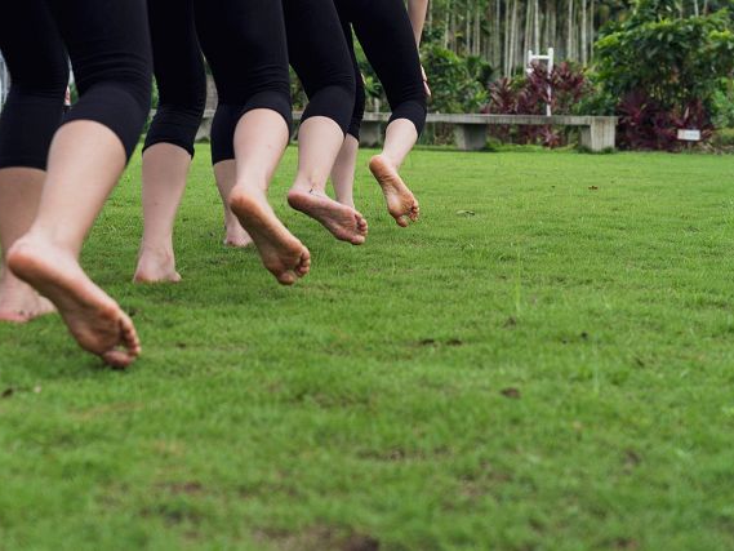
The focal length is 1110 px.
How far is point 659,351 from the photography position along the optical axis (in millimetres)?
2573

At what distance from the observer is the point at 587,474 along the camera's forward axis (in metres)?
1.76

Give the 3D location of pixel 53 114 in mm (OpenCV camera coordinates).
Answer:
(-840, -432, 2988)

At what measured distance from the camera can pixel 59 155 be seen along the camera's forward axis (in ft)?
7.59

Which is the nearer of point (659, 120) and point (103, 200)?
point (103, 200)

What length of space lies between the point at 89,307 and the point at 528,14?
40.1 m

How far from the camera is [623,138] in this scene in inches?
645

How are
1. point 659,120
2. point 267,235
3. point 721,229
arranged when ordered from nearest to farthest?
point 267,235 → point 721,229 → point 659,120

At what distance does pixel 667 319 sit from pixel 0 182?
70.3 inches

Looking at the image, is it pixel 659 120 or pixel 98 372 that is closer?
pixel 98 372

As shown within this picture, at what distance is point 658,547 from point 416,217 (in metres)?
2.81

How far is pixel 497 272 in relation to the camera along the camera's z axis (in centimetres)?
376

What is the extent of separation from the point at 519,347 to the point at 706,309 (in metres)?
0.86

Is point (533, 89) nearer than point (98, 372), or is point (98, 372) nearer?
point (98, 372)

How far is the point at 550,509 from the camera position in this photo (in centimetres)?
163

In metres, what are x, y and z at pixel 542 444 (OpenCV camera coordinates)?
(0.30, 0.29, 1.89)

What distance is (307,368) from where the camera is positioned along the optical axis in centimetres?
234

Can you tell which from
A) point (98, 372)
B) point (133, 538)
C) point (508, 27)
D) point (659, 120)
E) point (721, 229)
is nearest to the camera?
point (133, 538)

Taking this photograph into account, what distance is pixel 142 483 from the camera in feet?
5.60

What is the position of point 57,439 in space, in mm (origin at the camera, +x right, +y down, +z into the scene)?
(-532, 281, 1914)

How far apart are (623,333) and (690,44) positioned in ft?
47.6

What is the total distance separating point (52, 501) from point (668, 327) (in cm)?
175

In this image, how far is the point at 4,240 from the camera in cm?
291
